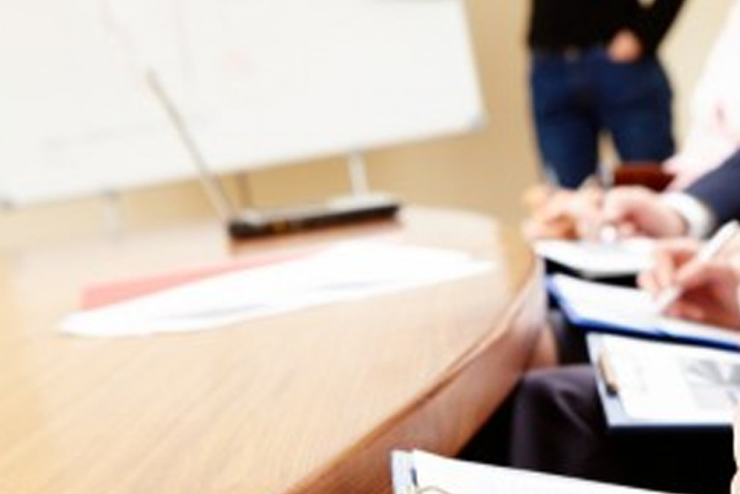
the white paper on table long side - 28 centimetres
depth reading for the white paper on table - 121 centimetres
